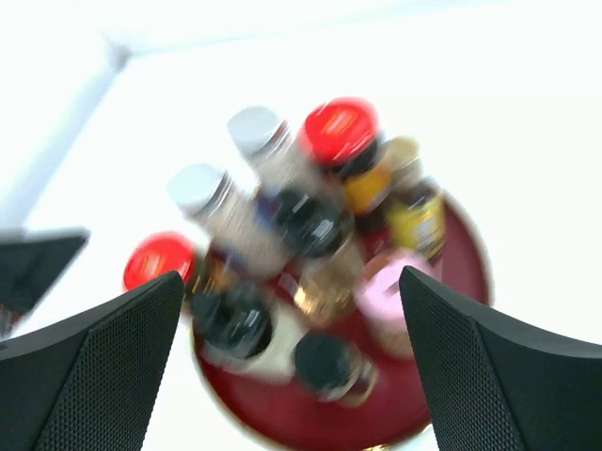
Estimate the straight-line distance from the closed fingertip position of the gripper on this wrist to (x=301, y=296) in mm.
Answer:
246

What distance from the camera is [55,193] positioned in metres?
0.651

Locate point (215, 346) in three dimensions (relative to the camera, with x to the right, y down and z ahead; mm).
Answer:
(-61, 83, 261)

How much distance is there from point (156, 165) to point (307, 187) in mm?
328

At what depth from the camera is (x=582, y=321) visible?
0.296 meters

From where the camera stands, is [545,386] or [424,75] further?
[424,75]

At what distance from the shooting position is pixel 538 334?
0.080m

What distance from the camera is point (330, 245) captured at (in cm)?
29.3

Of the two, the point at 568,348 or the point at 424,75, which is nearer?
the point at 568,348

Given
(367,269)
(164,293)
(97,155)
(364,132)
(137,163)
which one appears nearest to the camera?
(164,293)

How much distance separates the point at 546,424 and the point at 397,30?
59.0 centimetres

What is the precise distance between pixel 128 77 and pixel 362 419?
30.43 inches

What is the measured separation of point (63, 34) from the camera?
72.7 cm

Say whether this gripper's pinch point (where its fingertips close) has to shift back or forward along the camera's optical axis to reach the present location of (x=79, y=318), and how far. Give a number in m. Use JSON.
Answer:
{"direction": "back", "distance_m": 0.054}

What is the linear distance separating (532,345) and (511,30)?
0.532m

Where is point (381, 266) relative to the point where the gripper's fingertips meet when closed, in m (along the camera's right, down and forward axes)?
(0.060, 0.007, 0.110)

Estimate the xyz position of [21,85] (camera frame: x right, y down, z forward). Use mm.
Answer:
(-513, -261, 666)

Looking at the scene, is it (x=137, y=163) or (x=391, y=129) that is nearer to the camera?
(x=391, y=129)

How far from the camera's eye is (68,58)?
738 millimetres

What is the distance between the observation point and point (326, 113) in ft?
1.016

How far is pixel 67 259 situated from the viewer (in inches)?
12.21

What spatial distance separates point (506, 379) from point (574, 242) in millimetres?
324

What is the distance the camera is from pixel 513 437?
7.2 centimetres

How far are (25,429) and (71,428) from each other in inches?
0.53

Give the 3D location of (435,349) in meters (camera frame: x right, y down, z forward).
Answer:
(0.040, 0.037, 0.112)

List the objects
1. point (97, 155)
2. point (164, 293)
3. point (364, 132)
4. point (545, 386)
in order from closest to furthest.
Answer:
point (545, 386), point (164, 293), point (364, 132), point (97, 155)

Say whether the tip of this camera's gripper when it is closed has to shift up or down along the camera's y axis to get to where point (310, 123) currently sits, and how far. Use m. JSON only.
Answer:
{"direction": "up", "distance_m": 0.108}
